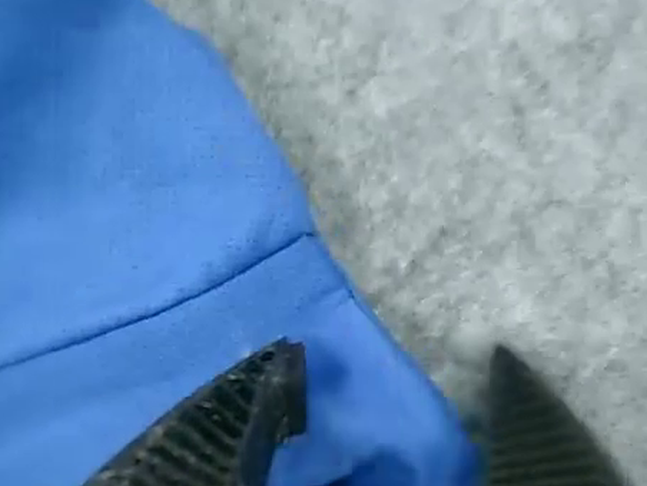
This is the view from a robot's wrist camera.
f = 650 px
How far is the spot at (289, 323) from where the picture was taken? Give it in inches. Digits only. 5.4
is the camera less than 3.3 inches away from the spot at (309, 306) No
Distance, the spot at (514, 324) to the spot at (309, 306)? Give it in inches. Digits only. 1.9
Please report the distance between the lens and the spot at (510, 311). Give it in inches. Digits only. 5.8
